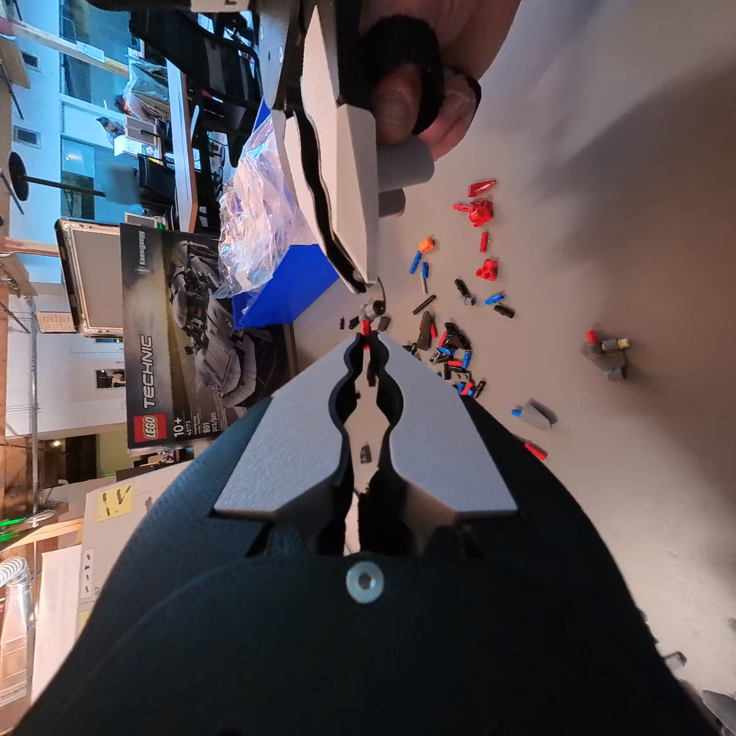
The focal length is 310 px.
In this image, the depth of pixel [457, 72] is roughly 0.16 meters.
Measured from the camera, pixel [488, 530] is 0.06 meters away.
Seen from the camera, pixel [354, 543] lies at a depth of 0.44 meters.
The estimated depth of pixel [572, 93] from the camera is 0.20 meters.
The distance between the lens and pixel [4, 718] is 4.15 meters.
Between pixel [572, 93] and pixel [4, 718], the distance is 8.05 meters.
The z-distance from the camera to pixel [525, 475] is 0.07 meters.
